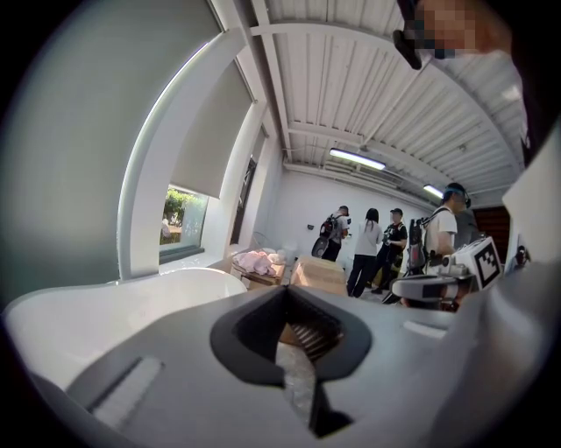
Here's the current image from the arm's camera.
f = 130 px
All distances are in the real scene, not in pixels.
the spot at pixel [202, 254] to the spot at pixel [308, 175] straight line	323.5 centimeters
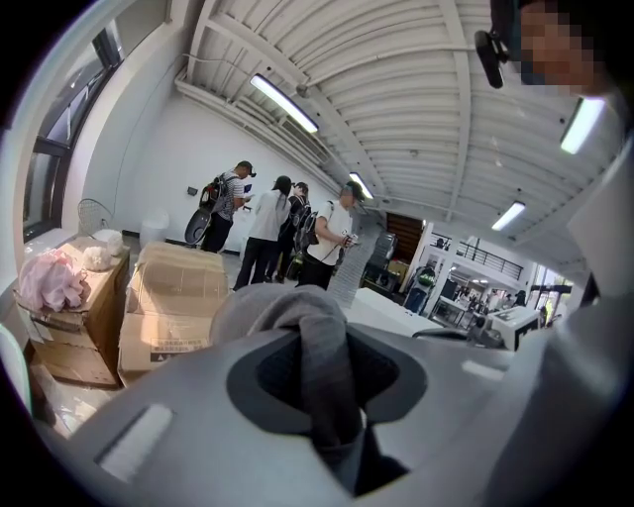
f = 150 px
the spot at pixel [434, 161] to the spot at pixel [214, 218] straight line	321.4 centimeters
